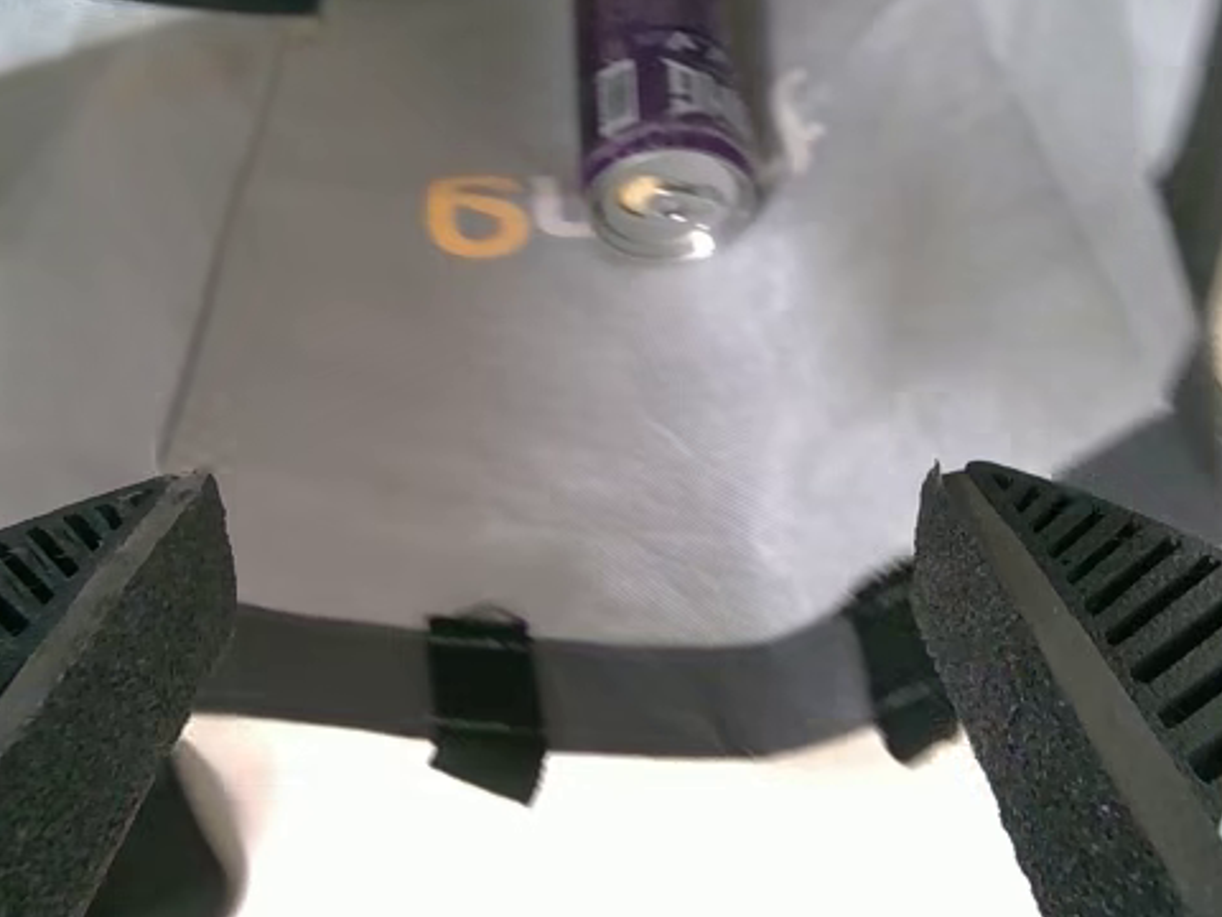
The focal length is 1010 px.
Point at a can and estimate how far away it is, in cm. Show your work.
Position in the image: (670, 179)
Edge pixels: (581, 88), (733, 74)
Apparent span = √((733 - 581)² + (88 - 74)²) = 153 px
Physical span ≈ 5.2 cm
Depth = focal length · physical span / apparent span = 1010 · 5.2 / 153 = 34.3 cm
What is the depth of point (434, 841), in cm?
36.2
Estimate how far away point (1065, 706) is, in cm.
7.6
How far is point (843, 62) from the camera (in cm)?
32.5
